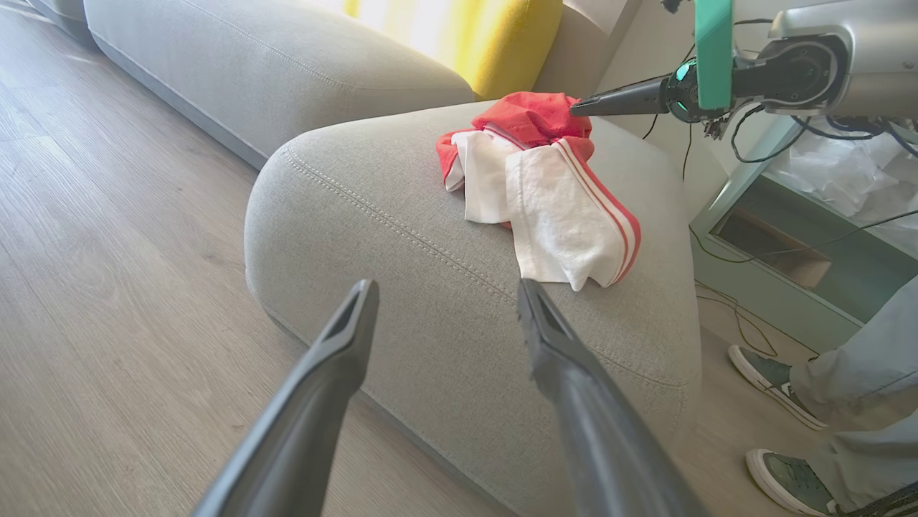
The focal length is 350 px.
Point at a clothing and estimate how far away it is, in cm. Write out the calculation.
Position in the image: (514, 159)
Opposite edges: (488, 108), (597, 282)
Apparent size = √((597 - 488)² + (282 - 108)²) = 205 px
Actual size ≈ 21.0 cm
Depth = focal length · actual size / apparent size = 350 · 21.0 / 205 = 35.9 cm
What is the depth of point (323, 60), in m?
0.67
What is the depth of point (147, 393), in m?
0.43
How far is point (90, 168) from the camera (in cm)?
72.4
